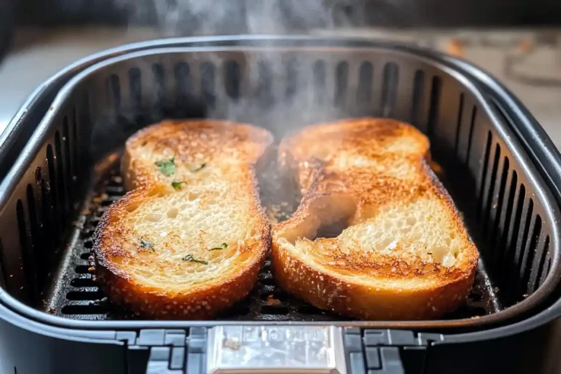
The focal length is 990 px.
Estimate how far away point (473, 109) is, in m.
0.53
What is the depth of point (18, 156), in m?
0.45
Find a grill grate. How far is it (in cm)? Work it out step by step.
Position in the image: (252, 306)
Endpoints: (67, 263), (498, 306)
Apparent size = √((498 − 67)² + (306 − 263)²) = 433 px
Actual size ≈ 20.1 cm
Depth = focal length × actual size / apparent size = 990 × 20.1 / 433 = 46.0 cm
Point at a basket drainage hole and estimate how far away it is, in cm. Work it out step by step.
Position in the image: (84, 309)
Endpoints: (61, 310), (107, 309)
Apparent size = √((107 − 61)² + (310 − 309)²) = 46 px
Actual size ≈ 2.1 cm
Depth = focal length × actual size / apparent size = 990 × 2.1 / 46 = 45.2 cm
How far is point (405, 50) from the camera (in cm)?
56.9
